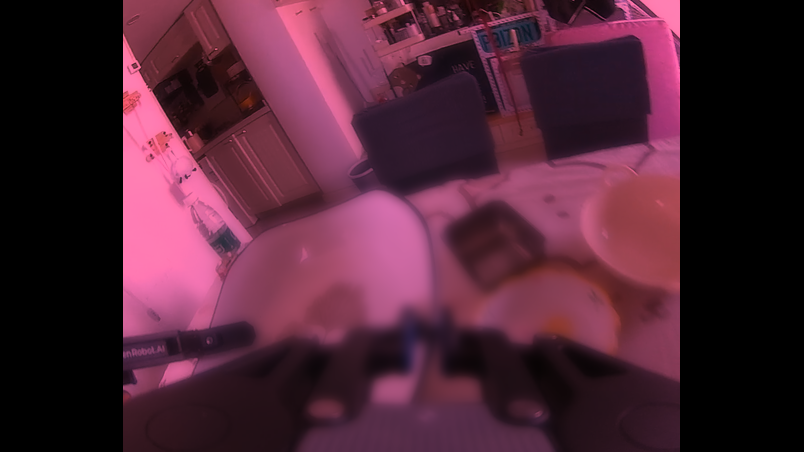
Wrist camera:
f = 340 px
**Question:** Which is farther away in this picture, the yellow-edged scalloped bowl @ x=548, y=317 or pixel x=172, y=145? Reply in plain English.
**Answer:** The farther one is pixel x=172, y=145.

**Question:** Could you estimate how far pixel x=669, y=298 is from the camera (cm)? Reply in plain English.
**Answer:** Depth: 27.8 centimeters.

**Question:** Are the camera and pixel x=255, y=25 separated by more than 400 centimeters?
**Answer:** nope

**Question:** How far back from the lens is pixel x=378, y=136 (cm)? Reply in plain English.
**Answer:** That's 100.5 centimeters.

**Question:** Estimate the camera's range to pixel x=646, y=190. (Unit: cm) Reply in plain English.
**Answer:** The depth is 34.5 centimeters.

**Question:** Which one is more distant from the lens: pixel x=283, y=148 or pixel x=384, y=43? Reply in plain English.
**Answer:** The farther one is pixel x=283, y=148.

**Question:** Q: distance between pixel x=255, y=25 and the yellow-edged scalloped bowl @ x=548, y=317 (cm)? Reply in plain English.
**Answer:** The distance is about 243.3 centimeters.

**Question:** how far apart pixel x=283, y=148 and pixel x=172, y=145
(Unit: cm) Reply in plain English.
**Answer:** Best guess: 145.2 centimeters.

